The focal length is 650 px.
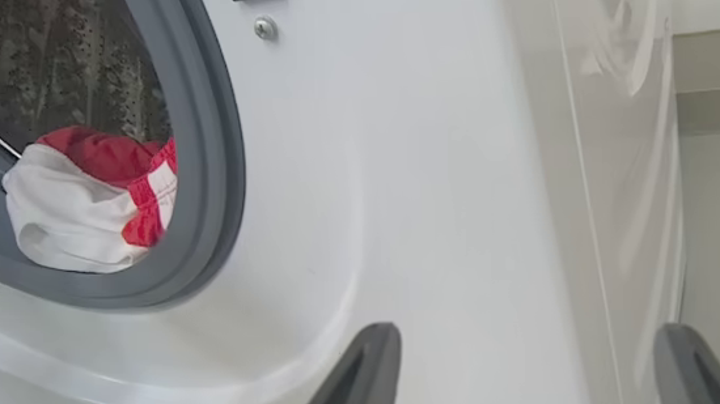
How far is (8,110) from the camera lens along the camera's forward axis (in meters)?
0.529

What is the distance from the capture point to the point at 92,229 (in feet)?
1.439

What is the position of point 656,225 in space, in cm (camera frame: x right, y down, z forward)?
(22.1, 1.7, 44.8)

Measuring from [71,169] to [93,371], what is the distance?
13.6 centimetres

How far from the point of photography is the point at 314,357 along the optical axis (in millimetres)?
336

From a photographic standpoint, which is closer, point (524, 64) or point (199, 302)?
point (524, 64)

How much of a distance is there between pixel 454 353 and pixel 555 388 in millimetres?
47

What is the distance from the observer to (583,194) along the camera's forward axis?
0.838 ft

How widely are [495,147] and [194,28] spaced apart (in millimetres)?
128

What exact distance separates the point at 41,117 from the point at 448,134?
1.428ft

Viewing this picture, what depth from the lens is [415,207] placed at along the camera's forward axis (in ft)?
0.797

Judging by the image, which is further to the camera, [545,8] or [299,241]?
[299,241]

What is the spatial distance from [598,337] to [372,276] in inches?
4.17

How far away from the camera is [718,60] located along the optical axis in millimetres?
851

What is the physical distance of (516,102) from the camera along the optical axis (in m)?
0.201

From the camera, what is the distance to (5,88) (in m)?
0.545

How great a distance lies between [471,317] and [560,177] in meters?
0.072

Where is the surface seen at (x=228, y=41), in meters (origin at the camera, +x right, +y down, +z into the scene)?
(-0.048, -0.060, 0.263)

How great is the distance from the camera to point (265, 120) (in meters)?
0.278

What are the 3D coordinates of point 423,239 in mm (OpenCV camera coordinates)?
(25, 15, 250)

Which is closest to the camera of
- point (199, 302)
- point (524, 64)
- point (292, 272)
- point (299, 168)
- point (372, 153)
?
point (524, 64)

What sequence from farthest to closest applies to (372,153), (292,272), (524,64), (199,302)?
(199,302)
(292,272)
(372,153)
(524,64)

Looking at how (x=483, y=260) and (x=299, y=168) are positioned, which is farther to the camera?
(x=299, y=168)
